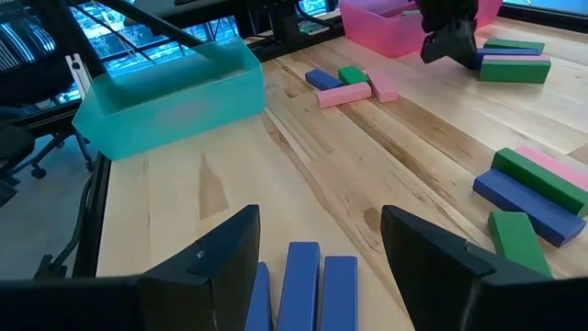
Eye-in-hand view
[request] If this picture were rotated 180 degrees, would the green block at (511, 164) end up to the right or left of the pink block at (350, 93)?
[reply] Left.
[request] From the camera's viewpoint, should the green block at (511, 164) be moved right or left to close the sideways gap to the pink block at (350, 93)?
[reply] Left.
[request] If the two objects were actually the same size, which would look bigger in the image, the pink block at (350, 93) or the green block at (511, 164)?
[reply] The green block.
